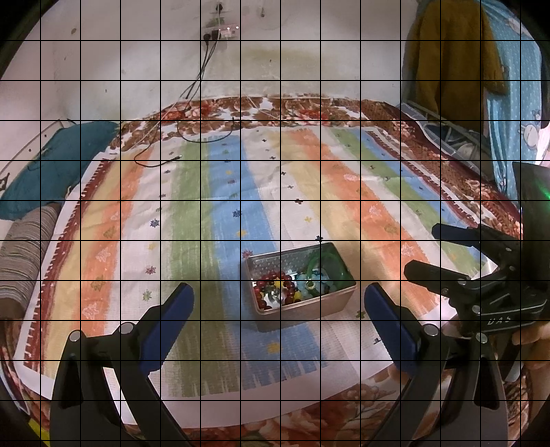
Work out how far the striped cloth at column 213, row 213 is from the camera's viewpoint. 44.9 centimetres
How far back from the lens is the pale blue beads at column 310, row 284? 33.9 centimetres
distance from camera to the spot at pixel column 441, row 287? 10.9 centimetres
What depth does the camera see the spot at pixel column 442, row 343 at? 5.2 centimetres
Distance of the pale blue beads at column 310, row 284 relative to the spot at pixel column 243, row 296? 11.2 centimetres
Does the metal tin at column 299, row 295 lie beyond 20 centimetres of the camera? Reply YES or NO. YES
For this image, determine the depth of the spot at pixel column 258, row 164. 60.6 centimetres
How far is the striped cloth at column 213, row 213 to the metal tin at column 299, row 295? 25.8 centimetres
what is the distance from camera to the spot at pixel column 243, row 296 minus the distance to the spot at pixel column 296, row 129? -49.7 centimetres
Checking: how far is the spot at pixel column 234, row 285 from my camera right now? 33.0 centimetres
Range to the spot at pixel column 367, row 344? 25.5 centimetres
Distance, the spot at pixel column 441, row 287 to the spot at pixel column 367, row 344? 19.6 centimetres
